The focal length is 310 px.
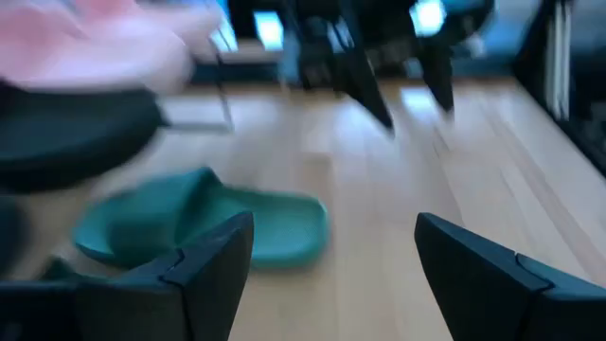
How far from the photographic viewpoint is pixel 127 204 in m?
0.29

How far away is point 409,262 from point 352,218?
72mm

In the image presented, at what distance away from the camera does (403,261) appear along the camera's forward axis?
293 mm

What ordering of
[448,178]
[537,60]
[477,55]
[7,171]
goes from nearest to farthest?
1. [7,171]
2. [448,178]
3. [537,60]
4. [477,55]

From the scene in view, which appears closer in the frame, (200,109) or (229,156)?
(229,156)

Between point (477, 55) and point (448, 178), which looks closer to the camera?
point (448, 178)

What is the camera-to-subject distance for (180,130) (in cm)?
44.7

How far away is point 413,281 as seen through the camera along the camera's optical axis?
0.28 metres

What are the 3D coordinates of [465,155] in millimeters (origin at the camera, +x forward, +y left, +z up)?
(391, -204, 22)

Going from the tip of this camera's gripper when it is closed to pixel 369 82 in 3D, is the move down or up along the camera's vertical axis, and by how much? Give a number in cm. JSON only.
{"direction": "up", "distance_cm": 9.8}

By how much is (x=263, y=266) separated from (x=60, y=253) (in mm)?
214

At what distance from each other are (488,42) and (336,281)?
1.544 feet

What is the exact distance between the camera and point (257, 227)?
0.30 metres

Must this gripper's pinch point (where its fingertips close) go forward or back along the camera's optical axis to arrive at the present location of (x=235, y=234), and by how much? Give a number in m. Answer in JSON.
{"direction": "back", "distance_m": 0.024}

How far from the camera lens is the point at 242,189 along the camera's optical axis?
1.094 feet

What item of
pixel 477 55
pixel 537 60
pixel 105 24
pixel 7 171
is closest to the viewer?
pixel 7 171

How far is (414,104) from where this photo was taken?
1.544ft

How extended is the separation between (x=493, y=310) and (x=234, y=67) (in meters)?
0.57

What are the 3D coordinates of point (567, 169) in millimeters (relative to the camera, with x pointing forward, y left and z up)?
(368, -318, 5)

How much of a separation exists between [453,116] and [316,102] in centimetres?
20.4

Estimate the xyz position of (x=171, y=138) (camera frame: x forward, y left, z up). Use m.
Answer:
(0.434, 0.190, 0.049)

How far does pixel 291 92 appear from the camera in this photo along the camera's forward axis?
50.5 cm

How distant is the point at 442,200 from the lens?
1.123ft

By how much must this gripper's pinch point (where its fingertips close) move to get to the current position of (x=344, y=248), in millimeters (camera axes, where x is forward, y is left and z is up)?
(196, -28, -56)

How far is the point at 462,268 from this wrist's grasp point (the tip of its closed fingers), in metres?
0.04

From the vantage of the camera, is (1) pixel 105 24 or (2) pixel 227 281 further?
(1) pixel 105 24

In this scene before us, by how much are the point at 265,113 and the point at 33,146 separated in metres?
0.33
